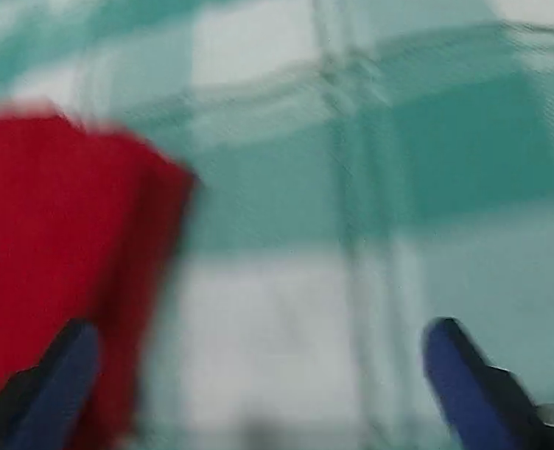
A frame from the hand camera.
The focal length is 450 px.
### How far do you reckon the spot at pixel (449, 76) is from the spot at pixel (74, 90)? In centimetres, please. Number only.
24.4

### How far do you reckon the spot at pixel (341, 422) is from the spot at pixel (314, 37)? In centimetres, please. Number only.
19.4

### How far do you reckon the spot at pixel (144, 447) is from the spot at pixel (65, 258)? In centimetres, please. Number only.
9.1

